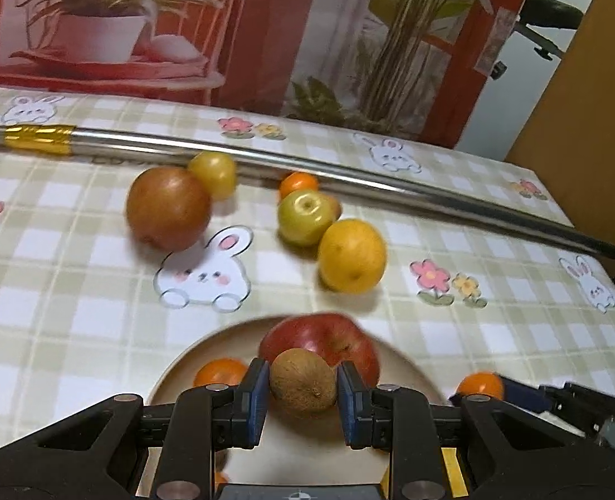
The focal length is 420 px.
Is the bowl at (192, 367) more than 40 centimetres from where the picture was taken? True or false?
False
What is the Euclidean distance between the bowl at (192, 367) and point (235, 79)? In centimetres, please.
The distance is about 57.1 centimetres.
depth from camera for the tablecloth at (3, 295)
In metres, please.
Close to 0.236 metres.
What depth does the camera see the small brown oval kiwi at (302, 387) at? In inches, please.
Depth: 5.4 inches.
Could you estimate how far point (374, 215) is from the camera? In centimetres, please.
The depth is 41.9 centimetres.
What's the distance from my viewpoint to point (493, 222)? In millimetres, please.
Roughly 458 millimetres.
